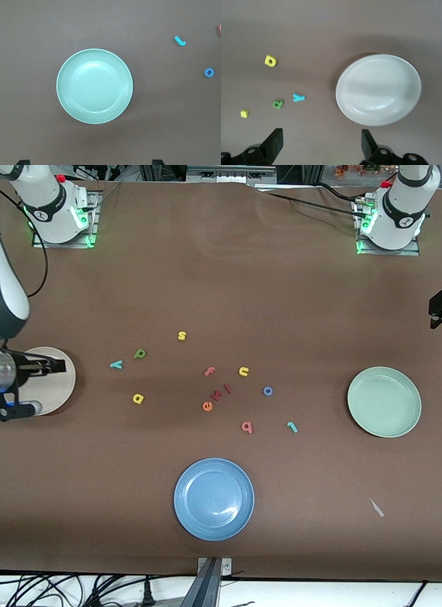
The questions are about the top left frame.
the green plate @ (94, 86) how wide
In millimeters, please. 198
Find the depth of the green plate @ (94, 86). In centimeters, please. 55.1
